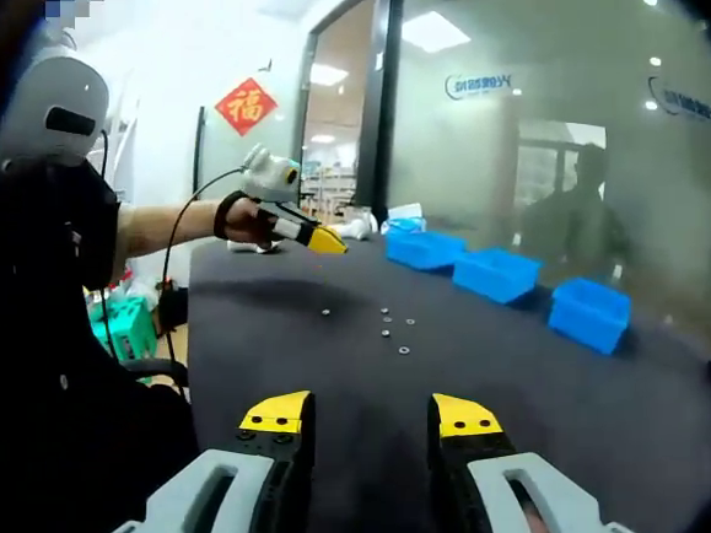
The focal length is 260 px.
### What is the Euclidean distance between the table near x=484, y=388 and the bins near x=496, y=274?
approx 22.3 centimetres

### I wonder if the table near x=484, y=388 is further away from the camera than the bins near x=496, y=274. (Y/N)
N.

### Checking: how far is the hardware near x=387, y=319 from point x=448, y=415?
~22.9 centimetres

### How far is point x=466, y=420 located from point x=251, y=251?
~58.8 centimetres

